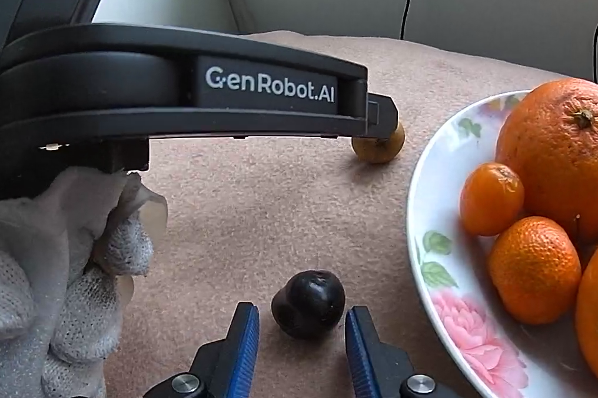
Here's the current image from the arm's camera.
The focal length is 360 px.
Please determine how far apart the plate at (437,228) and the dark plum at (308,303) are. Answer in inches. It's about 2.1 in.
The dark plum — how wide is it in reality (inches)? I'd say 1.1 in.
